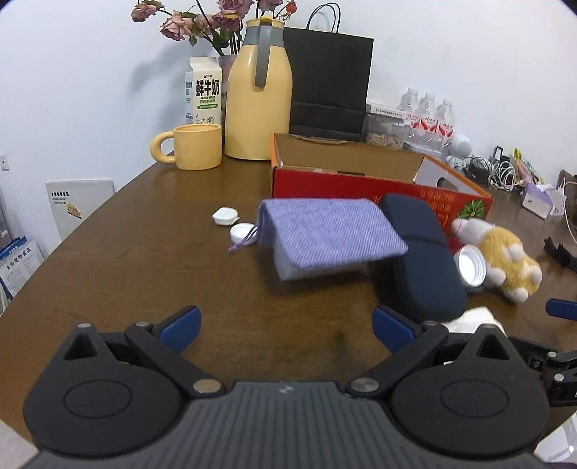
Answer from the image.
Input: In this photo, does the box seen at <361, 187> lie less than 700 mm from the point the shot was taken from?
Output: yes
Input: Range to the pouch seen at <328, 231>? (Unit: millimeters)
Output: 197 mm
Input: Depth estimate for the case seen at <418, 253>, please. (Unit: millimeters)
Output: 212 mm
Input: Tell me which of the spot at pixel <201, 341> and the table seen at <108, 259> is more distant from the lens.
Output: the table seen at <108, 259>
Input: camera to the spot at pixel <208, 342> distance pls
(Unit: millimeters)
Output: 176 mm
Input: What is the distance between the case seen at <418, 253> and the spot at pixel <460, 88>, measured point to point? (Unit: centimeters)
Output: 79.2 cm
